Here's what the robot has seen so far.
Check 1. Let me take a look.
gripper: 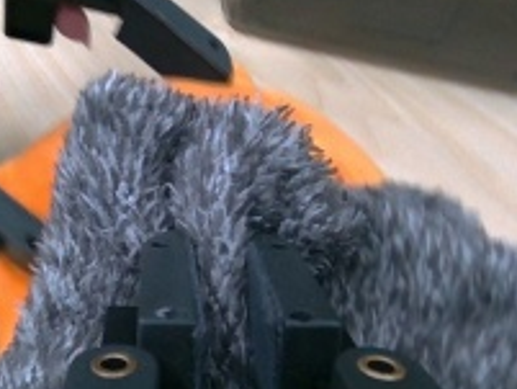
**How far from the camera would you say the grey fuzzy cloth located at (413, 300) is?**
102mm

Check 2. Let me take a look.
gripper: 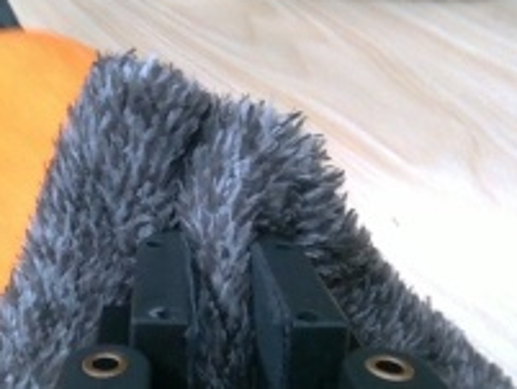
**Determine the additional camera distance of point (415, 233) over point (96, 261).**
118mm

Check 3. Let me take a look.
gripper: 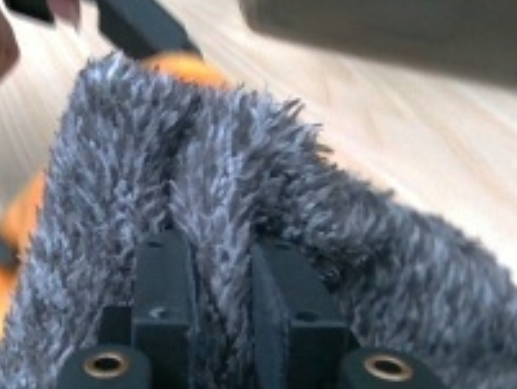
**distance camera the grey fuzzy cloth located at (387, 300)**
102mm

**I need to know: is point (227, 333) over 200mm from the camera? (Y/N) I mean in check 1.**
N

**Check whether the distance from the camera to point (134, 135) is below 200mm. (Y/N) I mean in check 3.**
Y

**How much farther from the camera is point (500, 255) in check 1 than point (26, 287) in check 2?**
21mm

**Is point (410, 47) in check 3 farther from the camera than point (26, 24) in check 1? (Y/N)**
Y

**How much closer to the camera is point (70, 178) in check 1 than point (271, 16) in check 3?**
243mm

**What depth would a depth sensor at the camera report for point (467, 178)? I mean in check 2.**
218mm

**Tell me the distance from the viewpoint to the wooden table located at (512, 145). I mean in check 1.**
269mm

